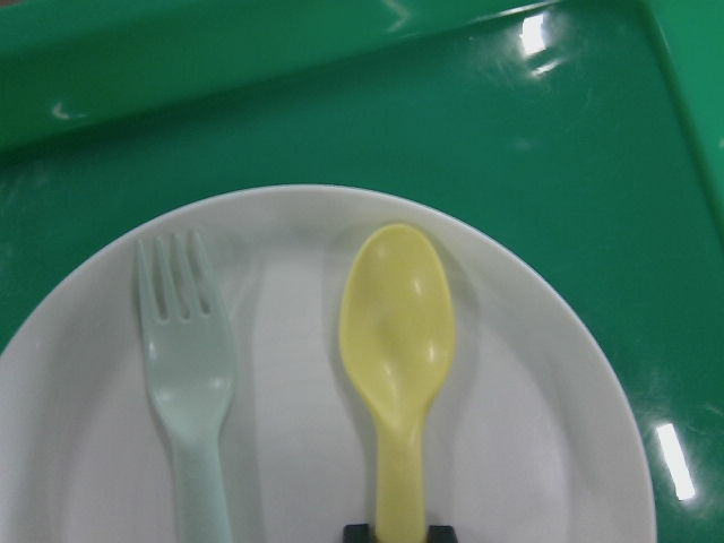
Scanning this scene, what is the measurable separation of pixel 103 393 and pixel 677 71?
0.206 metres

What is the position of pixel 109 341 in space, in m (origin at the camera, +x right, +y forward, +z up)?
(-0.073, 0.151, -0.019)

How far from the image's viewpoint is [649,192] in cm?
17.1

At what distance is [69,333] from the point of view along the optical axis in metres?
0.145

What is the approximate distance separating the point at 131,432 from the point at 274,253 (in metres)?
0.066

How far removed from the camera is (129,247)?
5.68 inches

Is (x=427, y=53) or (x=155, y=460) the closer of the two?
(x=155, y=460)

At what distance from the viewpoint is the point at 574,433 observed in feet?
0.503

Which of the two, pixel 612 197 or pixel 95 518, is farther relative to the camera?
pixel 612 197

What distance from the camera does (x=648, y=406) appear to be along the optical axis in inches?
6.45

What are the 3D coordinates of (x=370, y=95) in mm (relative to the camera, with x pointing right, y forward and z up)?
(3, 171, 58)

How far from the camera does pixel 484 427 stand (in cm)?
15.6

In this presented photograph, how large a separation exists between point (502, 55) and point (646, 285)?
3.47 inches

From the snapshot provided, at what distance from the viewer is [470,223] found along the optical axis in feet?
0.553

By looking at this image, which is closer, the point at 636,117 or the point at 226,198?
the point at 226,198

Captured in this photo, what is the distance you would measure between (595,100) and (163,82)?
13.8 centimetres

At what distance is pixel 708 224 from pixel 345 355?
12.5 cm

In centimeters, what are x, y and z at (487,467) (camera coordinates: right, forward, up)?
(3.7, 15.5, -5.7)

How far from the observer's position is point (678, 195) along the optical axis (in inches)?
6.72

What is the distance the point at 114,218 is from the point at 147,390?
0.055 metres

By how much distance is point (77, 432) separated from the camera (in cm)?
14.9
